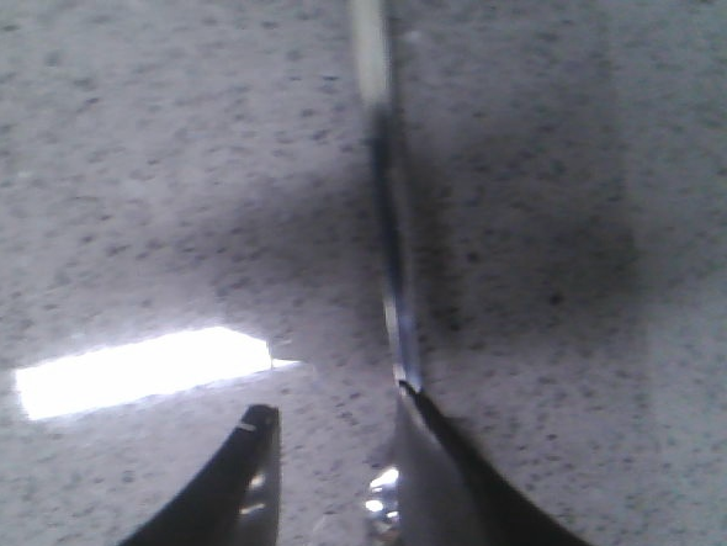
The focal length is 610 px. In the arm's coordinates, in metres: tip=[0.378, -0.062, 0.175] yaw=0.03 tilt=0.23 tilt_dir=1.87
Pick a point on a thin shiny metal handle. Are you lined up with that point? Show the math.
Thin shiny metal handle: pixel (388, 247)
Where the gripper would land: (355, 359)
Gap right in the picture ≈ 0.010 m
Gap up in the picture ≈ 0.034 m
Picture right, in the arm's axes = (cos(yaw), sin(yaw)) = (cos(0.03), sin(0.03)) = (1.000, 0.030)
Picture up, in the arm's axes = (-sin(yaw), cos(yaw)) = (-0.030, 1.000)
Move = gap right × picture right + gap up × picture up = 0.010 × (1.000, 0.030) + 0.034 × (-0.030, 1.000) = (0.009, 0.034) m
Goal = tip + move = (0.378, -0.062) + (0.009, 0.034) = (0.387, -0.028) m
Length of the move = √(0.009² + 0.034²) = 0.035 m
Lined up (within 0.02 m)? 0.035 ≥ 0.02, so no
